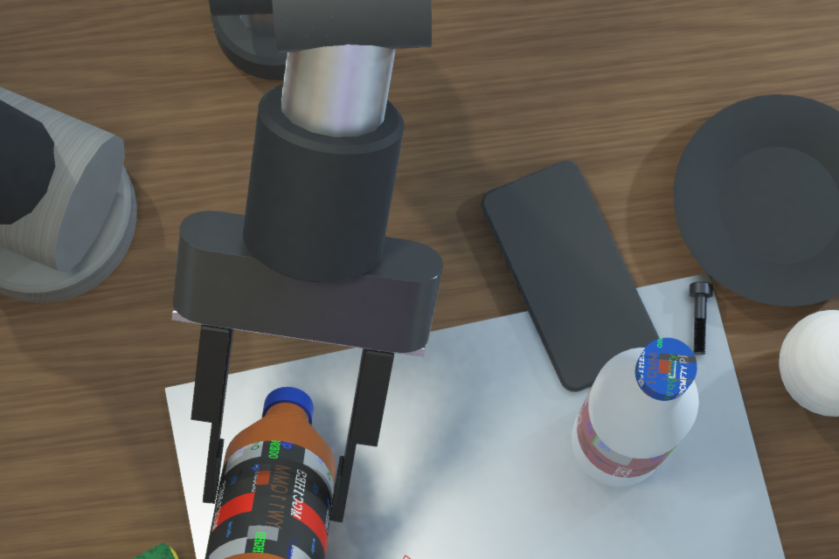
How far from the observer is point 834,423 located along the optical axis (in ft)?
3.821

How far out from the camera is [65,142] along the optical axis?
1.071 m

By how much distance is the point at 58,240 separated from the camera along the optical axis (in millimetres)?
1070

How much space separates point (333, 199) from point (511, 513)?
352mm

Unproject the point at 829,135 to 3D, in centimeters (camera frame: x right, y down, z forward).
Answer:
(27.0, -9.5, 119.8)

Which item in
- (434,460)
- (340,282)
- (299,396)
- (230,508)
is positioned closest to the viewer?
(340,282)

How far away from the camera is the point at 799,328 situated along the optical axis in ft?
3.710

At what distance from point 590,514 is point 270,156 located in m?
0.393

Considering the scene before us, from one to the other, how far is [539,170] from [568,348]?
0.121 m

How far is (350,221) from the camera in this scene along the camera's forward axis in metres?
0.875

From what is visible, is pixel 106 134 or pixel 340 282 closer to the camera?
pixel 340 282

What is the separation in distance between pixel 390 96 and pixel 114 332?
24.0 cm

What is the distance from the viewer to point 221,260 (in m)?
0.906

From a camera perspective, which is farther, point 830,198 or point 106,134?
point 830,198

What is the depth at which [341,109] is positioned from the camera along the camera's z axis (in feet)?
2.787

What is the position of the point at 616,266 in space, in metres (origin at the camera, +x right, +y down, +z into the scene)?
(0.128, -0.008, 1.179)

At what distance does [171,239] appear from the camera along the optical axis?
3.914 feet
